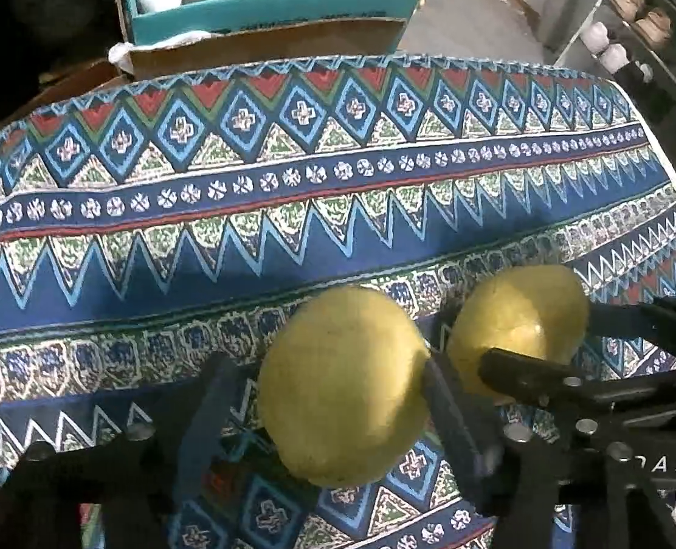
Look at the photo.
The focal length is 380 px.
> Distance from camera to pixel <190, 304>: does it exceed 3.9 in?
yes
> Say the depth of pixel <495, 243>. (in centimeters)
22.5 cm
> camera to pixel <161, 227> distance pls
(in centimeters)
17.2 cm
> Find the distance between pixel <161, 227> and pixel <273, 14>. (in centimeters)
28.2 cm
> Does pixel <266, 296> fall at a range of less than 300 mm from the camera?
yes
